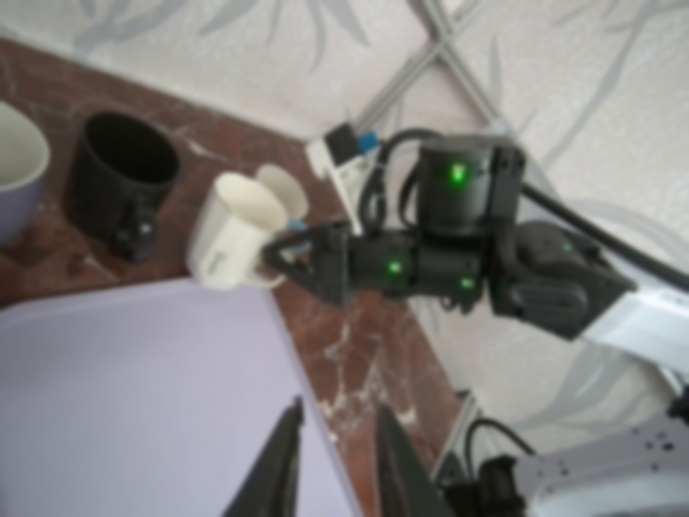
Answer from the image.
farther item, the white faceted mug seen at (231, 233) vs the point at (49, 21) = the point at (49, 21)
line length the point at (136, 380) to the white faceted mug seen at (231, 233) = 15.3 centimeters
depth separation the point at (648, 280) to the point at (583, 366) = 39.9 centimeters
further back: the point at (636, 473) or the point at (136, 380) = the point at (636, 473)
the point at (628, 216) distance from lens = 56.7 centimeters
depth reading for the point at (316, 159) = 26.2 centimeters
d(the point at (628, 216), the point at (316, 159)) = 64.6 centimeters
